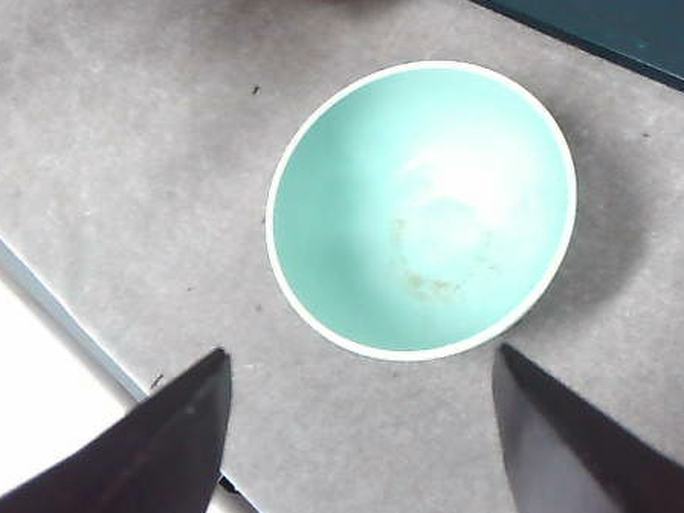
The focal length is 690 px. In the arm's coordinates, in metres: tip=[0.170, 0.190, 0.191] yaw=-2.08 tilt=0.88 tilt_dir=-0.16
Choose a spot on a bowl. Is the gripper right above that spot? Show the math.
Bowl: pixel (423, 194)
Going straight down, the gripper lands at: (523, 457)
Offset right in the picture ≈ -0.035 m
Offset up in the picture ≈ 0.116 m
Picture right, in the arm's axes = (cos(yaw), sin(yaw)) = (cos(-2.08), sin(-2.08)) = (-0.487, -0.873)
Picture up, in the arm's axes = (-sin(yaw), cos(yaw)) = (0.873, -0.487)
Move = offset right * picture right + offset up * picture up = -0.035 * (-0.487, -0.873) + 0.116 * (0.873, -0.487) = (0.118, -0.026) m
New position = tip + move = (0.170, 0.190) + (0.118, -0.026) = (0.288, 0.164) m
Distance to move = sqrt(0.118^2 + (-0.026)^2) = 0.121 m
Lined up (within 0.02 m)? 0.121 >= 0.02, so no
